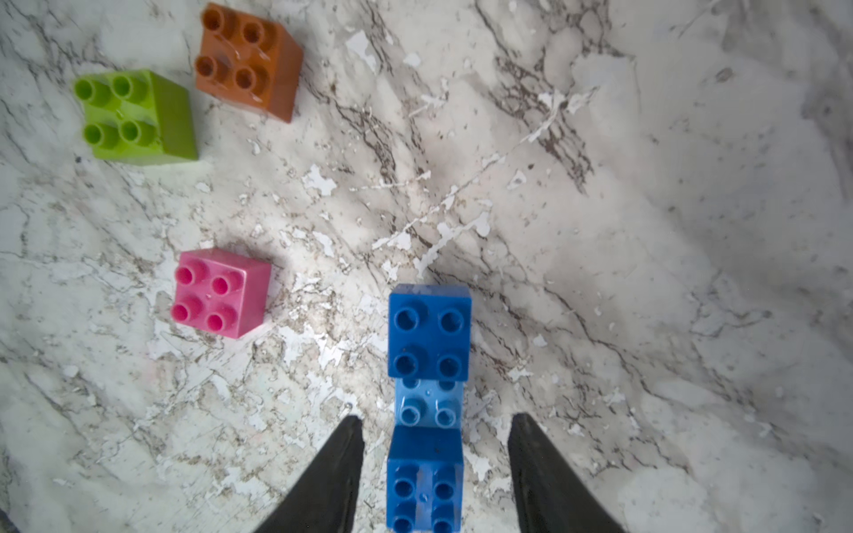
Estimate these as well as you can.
range to the dark blue lego brick near <428, 309> from gripper tips - 3.8 cm
